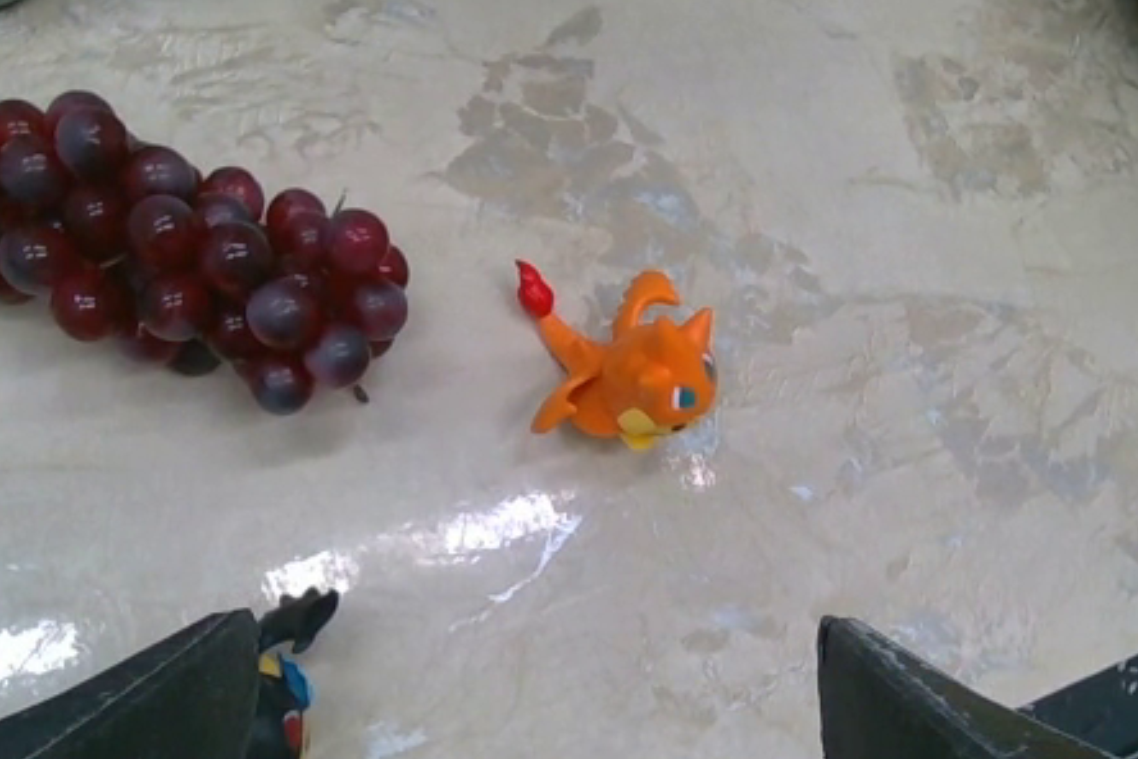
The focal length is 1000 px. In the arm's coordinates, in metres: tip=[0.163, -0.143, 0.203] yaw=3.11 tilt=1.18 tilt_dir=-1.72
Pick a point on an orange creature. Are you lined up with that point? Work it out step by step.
Orange creature: pixel (642, 385)
Where the gripper would land if lowered straight down: (397, 732)
Gap right in the image: about 0.068 m
Gap up in the image: about 0.107 m
Image right, in the arm's axes = (cos(yaw), sin(yaw)) = (cos(3.11), sin(3.11)) = (-1.000, 0.032)
Image up, in the arm's axes = (-sin(yaw), cos(yaw)) = (-0.032, -1.000)
Move = gap right * image right + gap up * image up = 0.068 * (-1.000, 0.032) + 0.107 * (-0.032, -1.000) = (-0.071, -0.105) m
Goal = tip + move = (0.163, -0.143) + (-0.071, -0.105) = (0.092, -0.248) m
Length of the move = sqrt((-0.071)^2 + (-0.105)^2) = 0.127 m
Lined up (within 0.02 m)? 0.127 >= 0.02, so no
